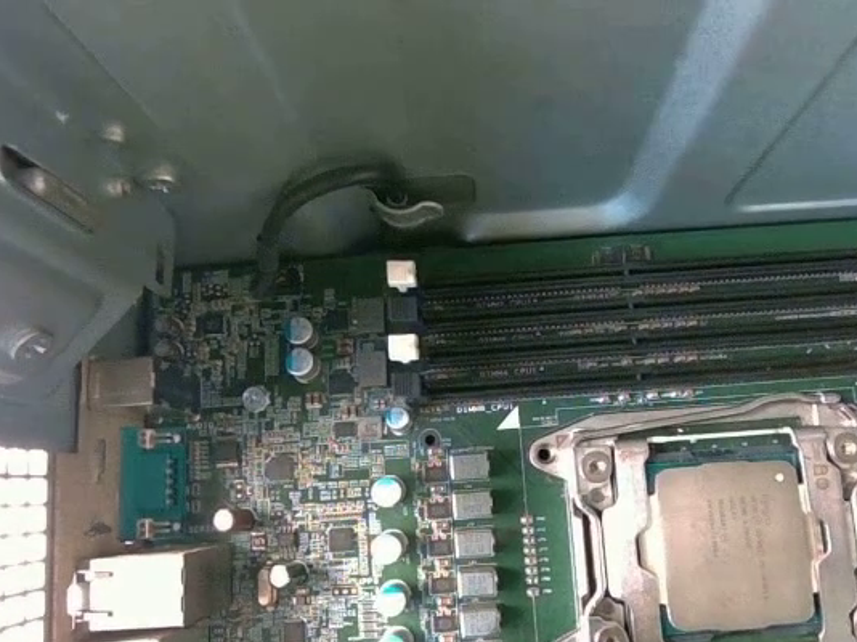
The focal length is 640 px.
The vector from the small square silvery cpu at (727, 541) to the thin silvery cpu cover at (617, 556) has a length of 29 mm.
The small square silvery cpu lies at roughly 168 mm from the camera.
Measured across, the small square silvery cpu comes to 38 mm.
